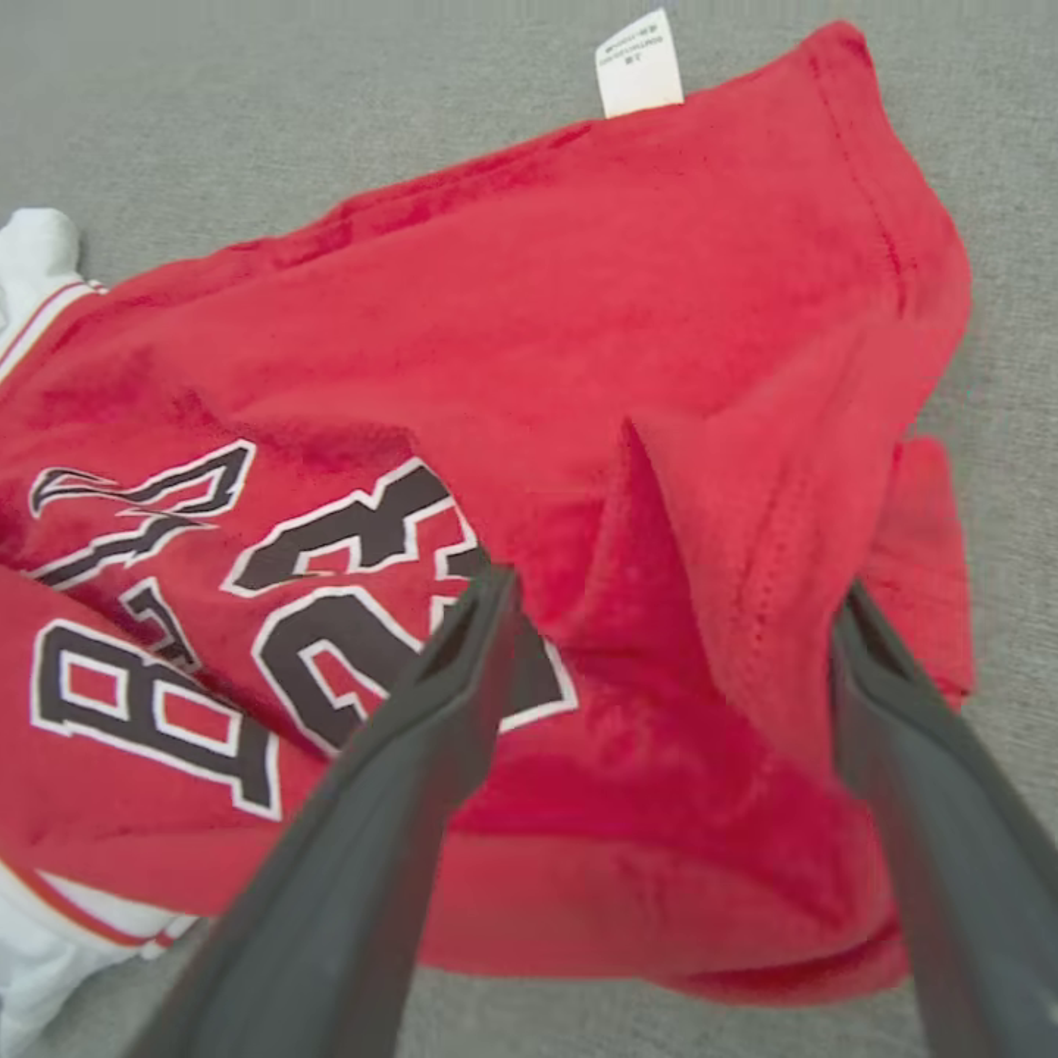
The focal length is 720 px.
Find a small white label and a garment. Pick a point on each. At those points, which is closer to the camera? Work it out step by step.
Small white label: at (635, 60), depth ≈ 23.2 cm
Garment: at (106, 556), depth ≈ 19.1 cm
Compare the depths: 19.1 < 23.2
Answer: garment
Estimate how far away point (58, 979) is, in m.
0.17
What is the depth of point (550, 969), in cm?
14.3
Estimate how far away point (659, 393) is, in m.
0.19
